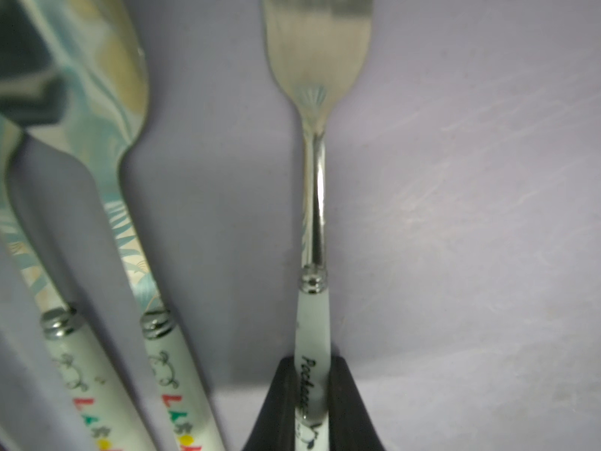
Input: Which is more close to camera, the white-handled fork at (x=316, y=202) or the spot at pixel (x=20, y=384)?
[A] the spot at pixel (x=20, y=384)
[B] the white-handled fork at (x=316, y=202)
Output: [B]
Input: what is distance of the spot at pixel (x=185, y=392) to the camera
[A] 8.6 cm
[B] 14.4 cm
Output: [A]
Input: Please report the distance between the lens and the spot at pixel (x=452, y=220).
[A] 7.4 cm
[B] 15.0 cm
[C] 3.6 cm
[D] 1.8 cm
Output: [A]
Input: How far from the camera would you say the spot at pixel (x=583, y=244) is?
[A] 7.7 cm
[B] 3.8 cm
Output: [A]
